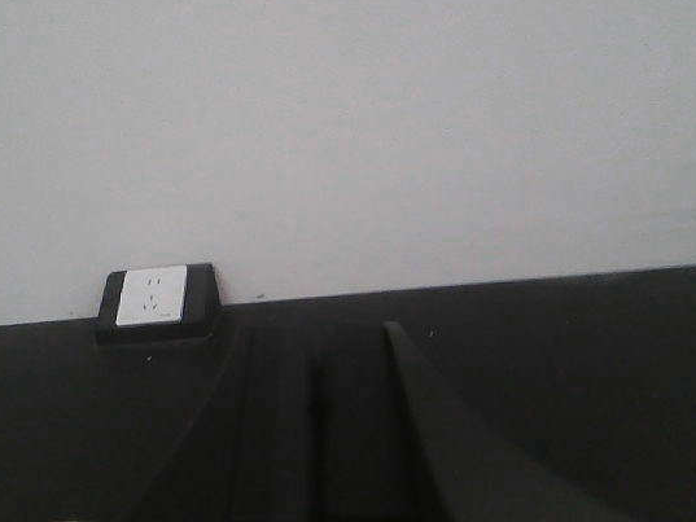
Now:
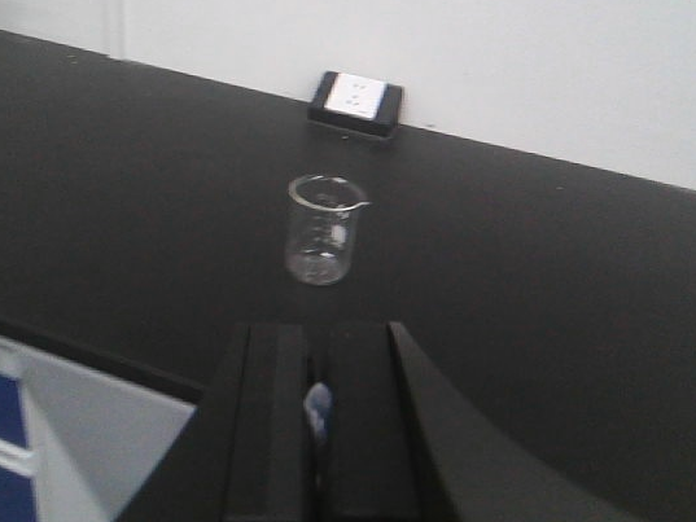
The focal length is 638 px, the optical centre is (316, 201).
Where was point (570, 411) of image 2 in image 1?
out of view
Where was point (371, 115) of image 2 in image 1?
[177, 316]
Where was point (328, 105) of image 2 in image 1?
[120, 320]
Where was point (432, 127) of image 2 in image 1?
[262, 297]
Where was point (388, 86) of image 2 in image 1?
[189, 269]
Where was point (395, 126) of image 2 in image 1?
[218, 313]
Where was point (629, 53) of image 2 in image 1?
[446, 149]
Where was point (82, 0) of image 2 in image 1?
out of view
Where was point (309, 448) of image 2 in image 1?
on the gripper
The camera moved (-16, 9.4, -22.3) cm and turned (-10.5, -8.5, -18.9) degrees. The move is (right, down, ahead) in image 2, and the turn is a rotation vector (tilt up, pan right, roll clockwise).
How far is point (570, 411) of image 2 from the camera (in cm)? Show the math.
Match in image 1: out of view, so can't triangulate
Depth by eye ≈ 55.2 cm
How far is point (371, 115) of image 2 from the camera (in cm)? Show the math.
Match in image 1: (177, 316)
Lens distortion: small
Corrected for the turn = (177, 316) rotated by (10.5, 8.5, 18.9) degrees = (263, 164)
Shift in x = 263 − 371 = -108 px
Pixels from centre = 263 − 316 = -53 px
Depth = (focal length × move right − pixels from centre × move ahead) ÷ shift = (638 × (-16) − (-53) × (-22.3)) ÷ (-108) = (-10208 − 1181.9) ÷ (-108) = -11389.9 ÷ (-108) = 105.5 cm
